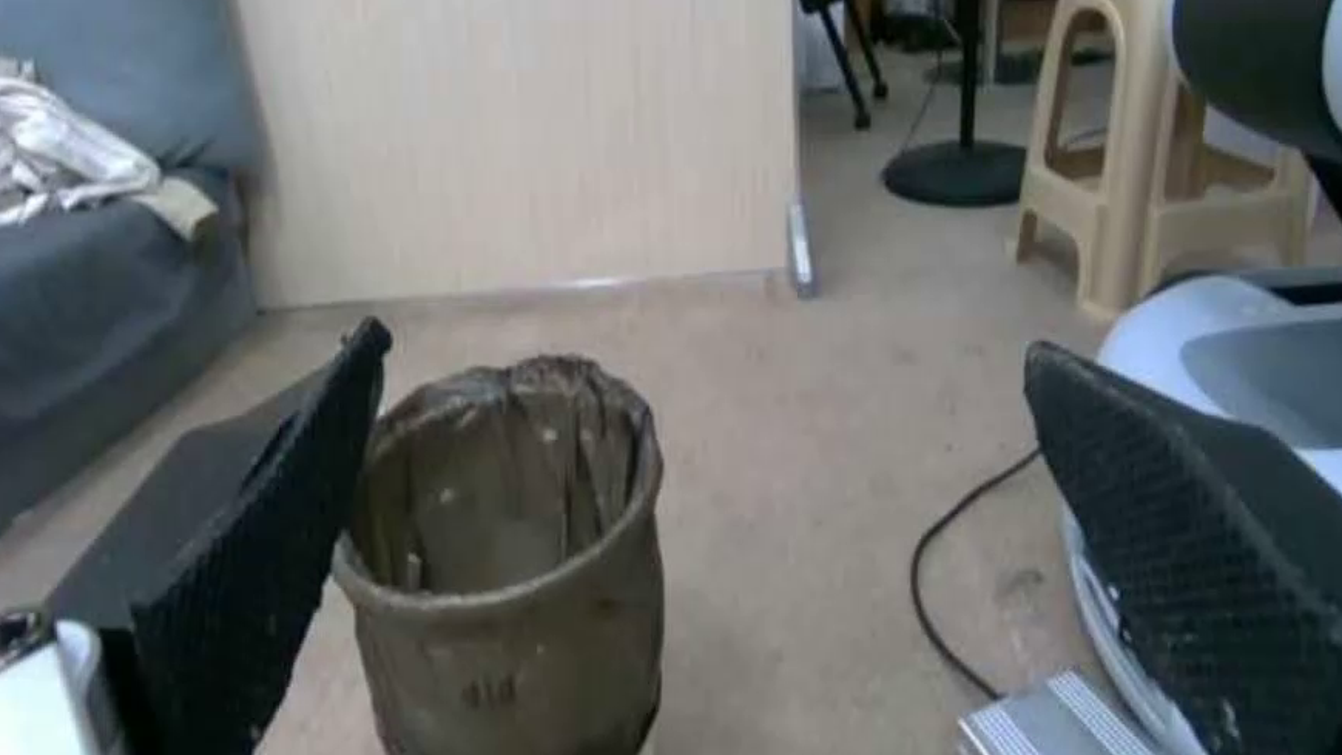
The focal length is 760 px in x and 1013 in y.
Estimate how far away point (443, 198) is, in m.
1.633
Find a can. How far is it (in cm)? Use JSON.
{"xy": [503, 593], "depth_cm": 46.0}
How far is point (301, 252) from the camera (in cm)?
169.0
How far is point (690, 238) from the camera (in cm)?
162.7
